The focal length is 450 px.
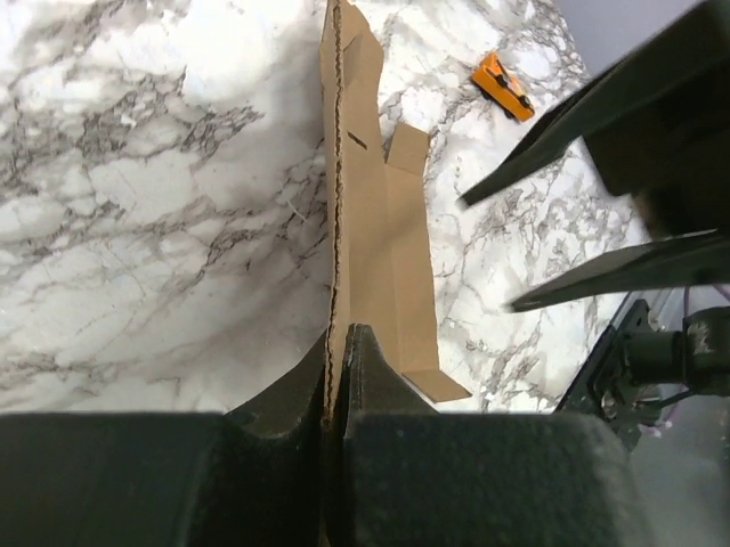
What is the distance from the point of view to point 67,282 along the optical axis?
23.7cm

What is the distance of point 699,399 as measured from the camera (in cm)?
66.3

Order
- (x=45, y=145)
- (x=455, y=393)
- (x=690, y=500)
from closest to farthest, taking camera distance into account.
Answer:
(x=45, y=145) < (x=455, y=393) < (x=690, y=500)

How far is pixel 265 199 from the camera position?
0.31 m

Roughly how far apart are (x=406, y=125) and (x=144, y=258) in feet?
0.80

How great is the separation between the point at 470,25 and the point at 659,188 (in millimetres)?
387

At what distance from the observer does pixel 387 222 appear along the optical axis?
366 millimetres

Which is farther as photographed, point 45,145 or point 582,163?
point 582,163

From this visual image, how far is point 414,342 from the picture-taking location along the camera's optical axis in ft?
1.17

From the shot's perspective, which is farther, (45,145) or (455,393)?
(455,393)

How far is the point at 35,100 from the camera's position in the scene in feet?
0.80

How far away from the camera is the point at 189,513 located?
0.096 ft

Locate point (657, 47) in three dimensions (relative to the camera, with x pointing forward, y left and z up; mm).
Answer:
(159, -104, 83)

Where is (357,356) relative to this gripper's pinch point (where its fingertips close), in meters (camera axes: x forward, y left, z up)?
(-0.038, -0.004, -0.001)

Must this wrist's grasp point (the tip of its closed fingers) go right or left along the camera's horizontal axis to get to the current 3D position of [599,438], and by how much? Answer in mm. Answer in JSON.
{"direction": "right", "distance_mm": 24}

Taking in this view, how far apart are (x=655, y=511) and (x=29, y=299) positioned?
26.22 inches

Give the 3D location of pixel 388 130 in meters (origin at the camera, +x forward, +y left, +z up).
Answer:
(0.397, -0.017, 0.133)

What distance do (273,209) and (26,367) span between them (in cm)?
16.9

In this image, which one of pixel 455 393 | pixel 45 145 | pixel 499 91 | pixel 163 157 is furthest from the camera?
pixel 499 91

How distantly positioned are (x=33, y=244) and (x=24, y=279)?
0.063ft

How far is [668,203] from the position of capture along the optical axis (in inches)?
8.17

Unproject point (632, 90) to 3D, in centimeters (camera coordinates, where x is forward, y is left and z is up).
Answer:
(16.9, -10.1, 7.2)

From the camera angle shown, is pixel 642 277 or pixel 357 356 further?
pixel 642 277

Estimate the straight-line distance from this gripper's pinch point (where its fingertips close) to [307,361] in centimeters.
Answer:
4.2

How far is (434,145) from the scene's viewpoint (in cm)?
42.9

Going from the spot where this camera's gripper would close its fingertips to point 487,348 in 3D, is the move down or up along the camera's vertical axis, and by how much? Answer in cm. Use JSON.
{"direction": "down", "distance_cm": 4.6}

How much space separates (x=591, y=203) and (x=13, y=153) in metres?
0.60
